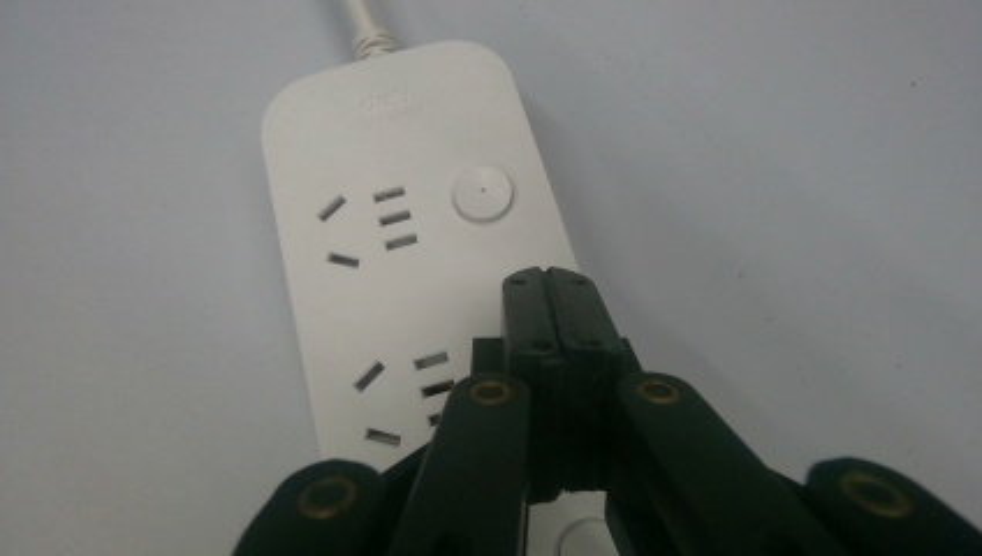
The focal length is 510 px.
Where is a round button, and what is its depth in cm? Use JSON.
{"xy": [482, 186], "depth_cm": 12.1}
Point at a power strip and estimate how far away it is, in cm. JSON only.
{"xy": [413, 202], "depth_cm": 12.1}
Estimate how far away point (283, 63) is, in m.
0.169
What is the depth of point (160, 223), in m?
0.155
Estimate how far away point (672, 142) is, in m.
0.159
